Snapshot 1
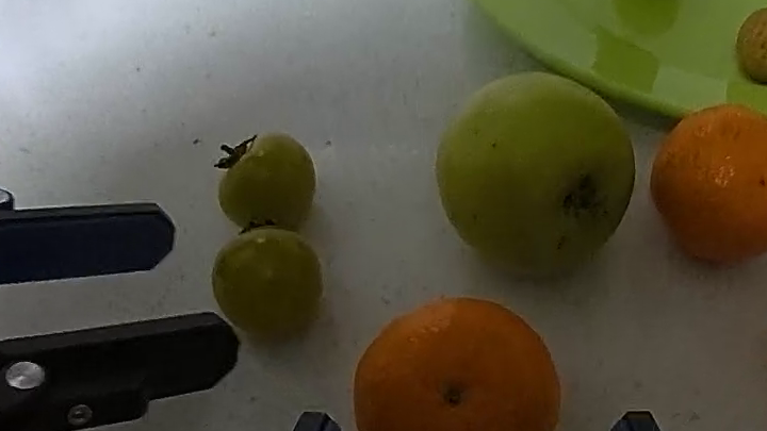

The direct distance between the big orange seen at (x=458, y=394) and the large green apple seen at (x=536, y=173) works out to 5.3 cm.
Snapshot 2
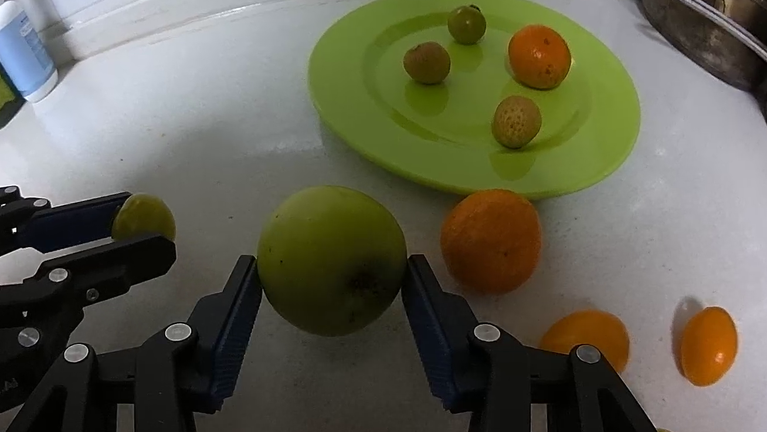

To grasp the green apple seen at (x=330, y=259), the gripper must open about 4.6 cm.
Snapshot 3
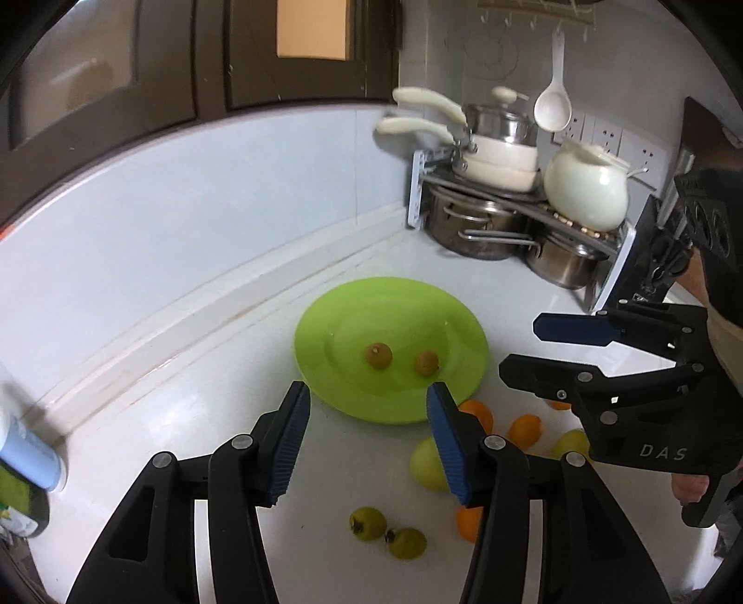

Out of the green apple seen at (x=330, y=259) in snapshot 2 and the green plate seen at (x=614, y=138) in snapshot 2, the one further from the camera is the green plate.
